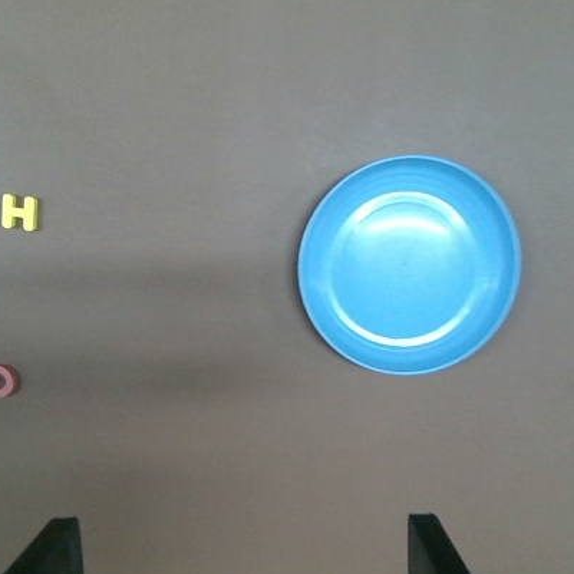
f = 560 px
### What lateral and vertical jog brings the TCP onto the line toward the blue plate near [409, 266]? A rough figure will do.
Right: 13 centimeters, then up: 7 centimeters.

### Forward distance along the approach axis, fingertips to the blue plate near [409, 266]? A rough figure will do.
36 centimeters.

